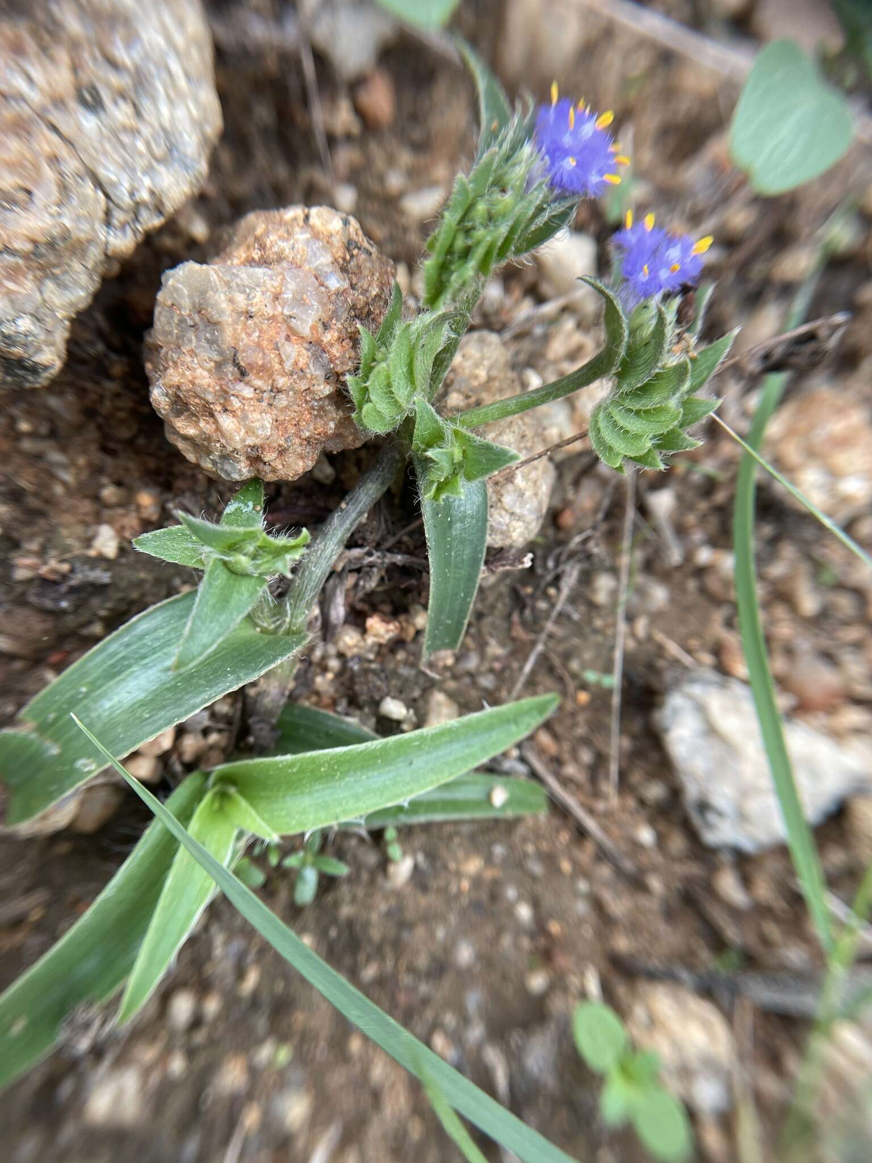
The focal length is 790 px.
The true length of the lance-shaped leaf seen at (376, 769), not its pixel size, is 4.8 cm.
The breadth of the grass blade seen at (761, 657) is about 0.3 cm.
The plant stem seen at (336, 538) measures 0.4 cm across.
